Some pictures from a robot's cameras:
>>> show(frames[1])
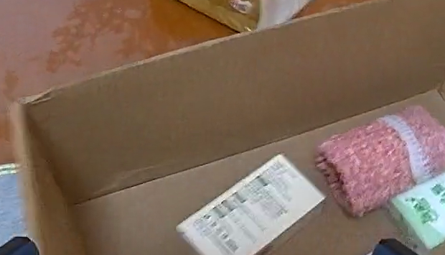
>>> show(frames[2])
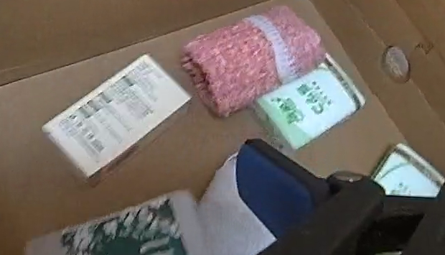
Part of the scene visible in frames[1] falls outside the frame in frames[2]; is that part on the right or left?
left

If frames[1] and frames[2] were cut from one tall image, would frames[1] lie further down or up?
up

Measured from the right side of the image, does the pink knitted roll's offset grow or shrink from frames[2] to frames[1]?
shrink

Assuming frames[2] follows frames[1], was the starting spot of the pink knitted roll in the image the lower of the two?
yes

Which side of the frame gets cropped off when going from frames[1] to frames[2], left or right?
left

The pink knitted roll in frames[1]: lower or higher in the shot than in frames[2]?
lower

